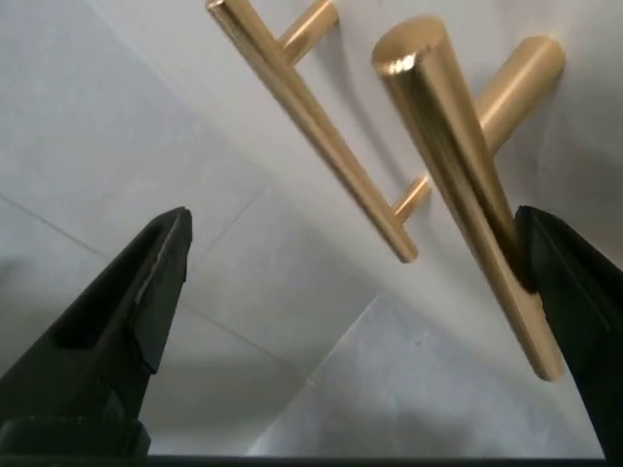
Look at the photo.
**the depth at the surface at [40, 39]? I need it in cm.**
39.0cm.

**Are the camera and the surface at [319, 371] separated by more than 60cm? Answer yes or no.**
Yes.

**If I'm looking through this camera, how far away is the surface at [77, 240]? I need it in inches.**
19.6in.

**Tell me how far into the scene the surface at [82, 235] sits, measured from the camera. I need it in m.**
0.492m.

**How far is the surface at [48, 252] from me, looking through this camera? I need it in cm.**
49.5cm.

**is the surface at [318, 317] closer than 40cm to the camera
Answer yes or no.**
No.

